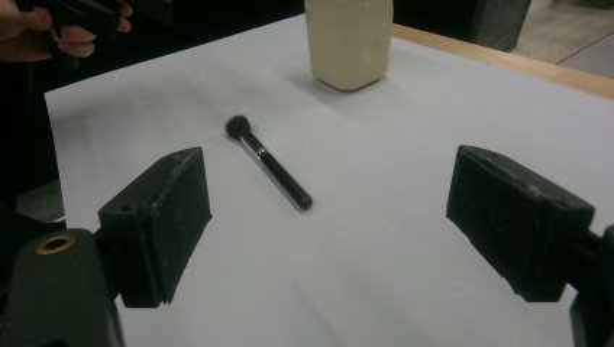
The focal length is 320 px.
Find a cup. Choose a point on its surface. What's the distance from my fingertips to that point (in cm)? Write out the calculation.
Where the fingertips would meet: at (331, 191), depth ~ 11.2 cm
Cup: at (351, 38), depth ~ 34.1 cm
Ahead = object depth - fingertip depth = 34.1 - 11.2 = 22.9 cm
Right of the fingertips ~ 4.0 cm
Down from the fingertips ~ -15.3 cm
Straight-line distance = sqrt(ahead**2 + right**2 + down**2) = sqrt(22.9**2 + 4.0**2 + (-15.3)**2) = 27.8 cm
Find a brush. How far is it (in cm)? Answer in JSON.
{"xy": [286, 181], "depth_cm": 26.8}
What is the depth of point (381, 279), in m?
0.201
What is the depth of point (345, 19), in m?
0.327
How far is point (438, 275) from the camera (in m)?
0.199
